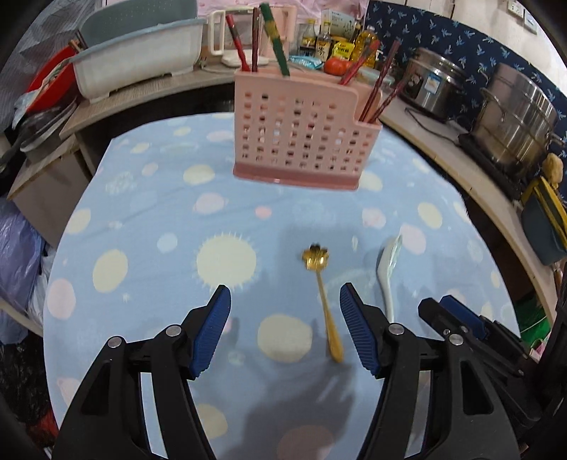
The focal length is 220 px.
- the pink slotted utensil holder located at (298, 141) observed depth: 24.8 cm.
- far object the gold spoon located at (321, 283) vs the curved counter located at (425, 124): The curved counter.
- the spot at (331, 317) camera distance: 19.0 cm.
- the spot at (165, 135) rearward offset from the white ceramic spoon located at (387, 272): 13.8 cm.
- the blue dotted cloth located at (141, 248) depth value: 20.6 cm.
